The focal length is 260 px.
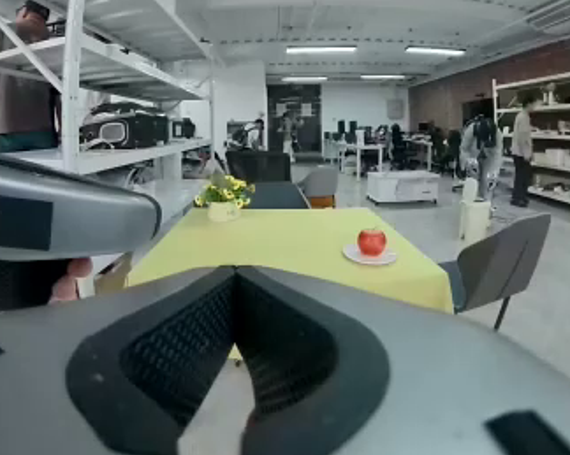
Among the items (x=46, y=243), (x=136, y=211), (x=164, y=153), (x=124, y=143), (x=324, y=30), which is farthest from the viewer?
(x=324, y=30)

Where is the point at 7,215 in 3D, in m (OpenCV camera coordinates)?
(-0.093, 0.004, 0.064)

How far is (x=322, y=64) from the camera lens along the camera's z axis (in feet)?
16.83

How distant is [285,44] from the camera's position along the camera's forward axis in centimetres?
446.3

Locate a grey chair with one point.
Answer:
(500,259)

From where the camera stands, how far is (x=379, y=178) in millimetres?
3881

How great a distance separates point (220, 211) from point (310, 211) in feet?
1.37

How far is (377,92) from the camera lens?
17.986 ft

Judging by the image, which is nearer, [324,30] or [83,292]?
[83,292]

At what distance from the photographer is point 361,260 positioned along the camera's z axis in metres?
0.78

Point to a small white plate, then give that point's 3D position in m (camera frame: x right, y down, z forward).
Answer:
[382,259], at (0.277, 0.096, 0.789)

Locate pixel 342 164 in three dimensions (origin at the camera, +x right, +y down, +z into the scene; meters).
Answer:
(1.350, -1.411, 6.118)

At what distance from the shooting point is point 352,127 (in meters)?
5.69

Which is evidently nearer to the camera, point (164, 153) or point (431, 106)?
point (164, 153)

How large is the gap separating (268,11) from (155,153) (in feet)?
11.09

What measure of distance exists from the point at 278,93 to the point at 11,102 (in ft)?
17.31

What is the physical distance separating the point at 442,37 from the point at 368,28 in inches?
64.95

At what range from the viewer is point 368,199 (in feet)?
14.36

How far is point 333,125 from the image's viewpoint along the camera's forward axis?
223.69 inches

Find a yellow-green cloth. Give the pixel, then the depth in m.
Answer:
(280, 239), 0.930 m
